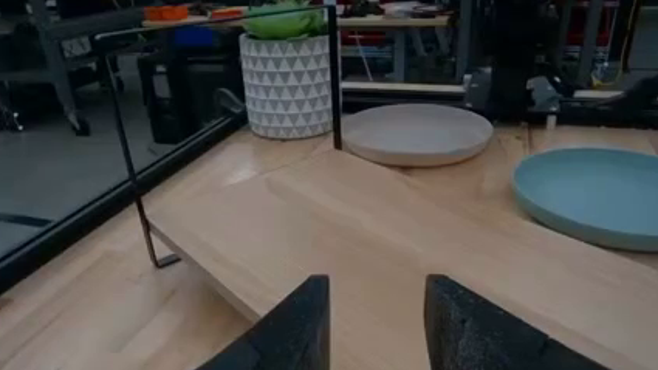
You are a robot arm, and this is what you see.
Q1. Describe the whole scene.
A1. A low wooden shelf with a thin dark metal frame stands on a light wooden tabletop, with two round shallow dishes and a patterned pot holding something green behind it. Dark gripper fingers show at the bottom edge. The background looks like a workshop, with work tables and assorted equipment.

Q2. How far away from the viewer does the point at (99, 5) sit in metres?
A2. 3.78 meters from the camera.

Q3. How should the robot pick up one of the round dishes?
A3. Grip it by the rim and keep it level.

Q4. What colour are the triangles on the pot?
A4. Grey

